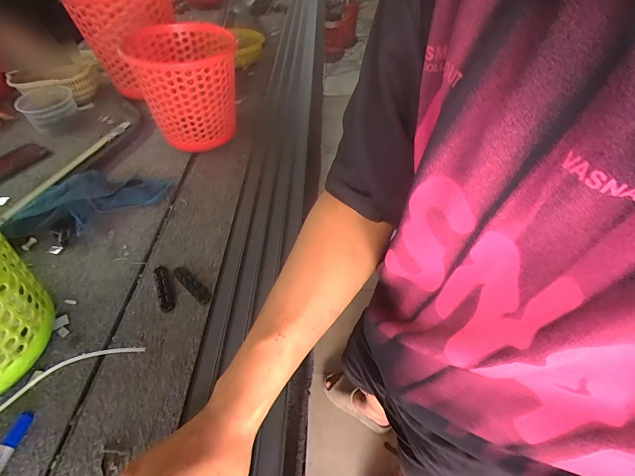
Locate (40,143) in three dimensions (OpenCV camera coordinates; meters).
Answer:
(-0.658, -0.225, 0.844)

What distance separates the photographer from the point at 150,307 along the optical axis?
0.483 m

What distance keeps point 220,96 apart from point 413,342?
0.560 meters

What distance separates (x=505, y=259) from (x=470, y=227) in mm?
32

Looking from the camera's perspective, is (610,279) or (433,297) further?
(433,297)

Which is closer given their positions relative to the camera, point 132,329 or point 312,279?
point 312,279

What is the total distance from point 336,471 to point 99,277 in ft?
3.488

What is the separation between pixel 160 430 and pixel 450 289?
0.336 meters

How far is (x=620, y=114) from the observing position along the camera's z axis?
0.149m

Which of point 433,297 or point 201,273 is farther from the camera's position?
point 201,273

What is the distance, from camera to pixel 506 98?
0.183m

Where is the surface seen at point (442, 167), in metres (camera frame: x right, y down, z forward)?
(0.081, -0.046, 0.231)

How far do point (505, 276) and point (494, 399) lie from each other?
0.344 feet

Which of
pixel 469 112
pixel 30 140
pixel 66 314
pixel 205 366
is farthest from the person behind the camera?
pixel 30 140

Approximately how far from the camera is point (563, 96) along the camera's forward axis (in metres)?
0.169

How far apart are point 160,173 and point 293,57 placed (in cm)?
61.1

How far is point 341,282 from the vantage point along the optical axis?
0.357 meters

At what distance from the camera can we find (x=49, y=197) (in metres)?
0.578

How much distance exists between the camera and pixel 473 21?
19.3cm

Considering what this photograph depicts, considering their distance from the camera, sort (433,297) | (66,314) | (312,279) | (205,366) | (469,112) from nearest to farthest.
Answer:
1. (469,112)
2. (433,297)
3. (312,279)
4. (205,366)
5. (66,314)

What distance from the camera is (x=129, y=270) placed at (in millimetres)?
526

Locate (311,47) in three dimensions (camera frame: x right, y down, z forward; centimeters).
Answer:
(-1.9, -63.5, 118.5)

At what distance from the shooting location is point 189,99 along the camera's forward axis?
24.17 inches
